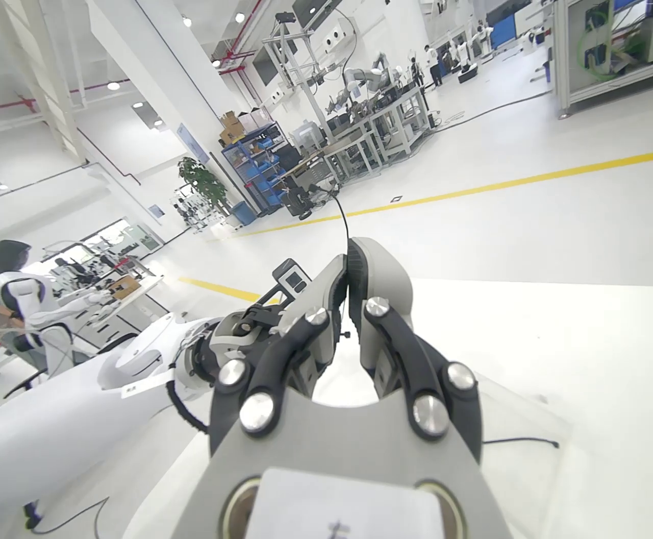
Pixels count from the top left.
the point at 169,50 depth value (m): 3.938
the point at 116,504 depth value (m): 1.347
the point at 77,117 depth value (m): 4.715
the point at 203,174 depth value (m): 4.819
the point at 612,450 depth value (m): 0.206
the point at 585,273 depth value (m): 1.044
